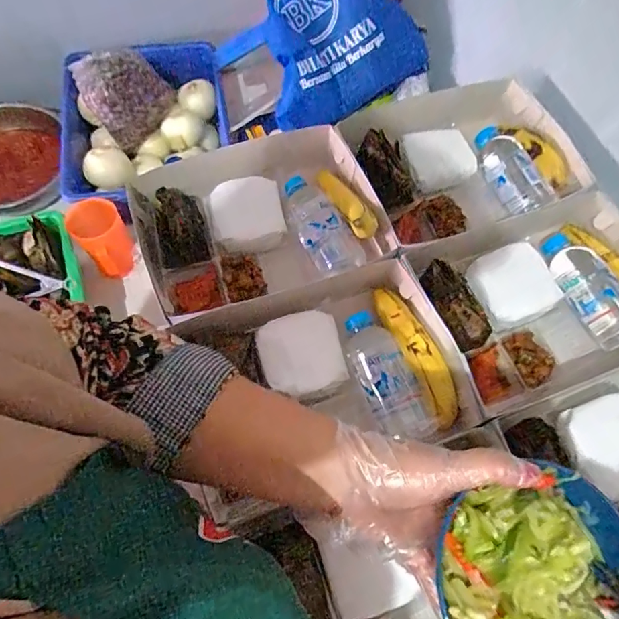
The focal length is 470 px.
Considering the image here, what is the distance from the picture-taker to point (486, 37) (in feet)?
2.695

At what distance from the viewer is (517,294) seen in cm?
54.0

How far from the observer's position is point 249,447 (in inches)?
11.95

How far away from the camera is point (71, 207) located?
76.3cm

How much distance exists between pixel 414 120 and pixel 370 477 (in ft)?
1.709

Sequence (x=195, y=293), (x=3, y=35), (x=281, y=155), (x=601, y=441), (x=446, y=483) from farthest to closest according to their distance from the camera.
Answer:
(x=3, y=35) → (x=281, y=155) → (x=195, y=293) → (x=601, y=441) → (x=446, y=483)

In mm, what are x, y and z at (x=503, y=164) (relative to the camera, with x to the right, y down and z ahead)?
(271, -203, 652)

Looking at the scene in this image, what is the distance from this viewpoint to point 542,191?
0.589 metres

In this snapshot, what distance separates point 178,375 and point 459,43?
2.717 feet

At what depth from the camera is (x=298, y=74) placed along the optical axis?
77.1 centimetres

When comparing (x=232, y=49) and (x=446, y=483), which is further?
(x=232, y=49)

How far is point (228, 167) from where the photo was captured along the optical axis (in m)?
0.615

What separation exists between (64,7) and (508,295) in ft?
2.421

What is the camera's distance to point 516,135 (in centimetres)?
64.4

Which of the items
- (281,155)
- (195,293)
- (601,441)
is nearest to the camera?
(601,441)

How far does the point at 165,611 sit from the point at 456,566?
175 mm

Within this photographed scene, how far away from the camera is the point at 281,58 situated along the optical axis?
791 millimetres

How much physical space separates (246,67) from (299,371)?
834 mm

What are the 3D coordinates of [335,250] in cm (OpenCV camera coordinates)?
(3.2, -7.2, 57.0)

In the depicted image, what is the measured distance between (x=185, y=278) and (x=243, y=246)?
0.082m

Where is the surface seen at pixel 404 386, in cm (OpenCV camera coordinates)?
(10.1, 8.2, 49.6)

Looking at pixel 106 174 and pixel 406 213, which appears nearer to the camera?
pixel 406 213

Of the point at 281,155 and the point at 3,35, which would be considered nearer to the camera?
the point at 281,155
